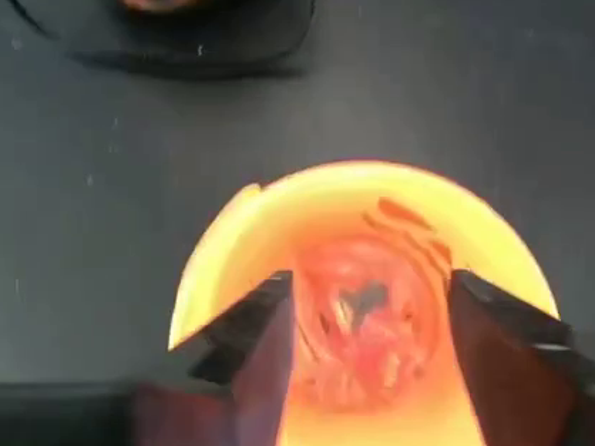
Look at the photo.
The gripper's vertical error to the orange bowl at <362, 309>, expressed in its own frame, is 95mm down.
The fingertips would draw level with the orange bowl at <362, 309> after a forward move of 143mm.
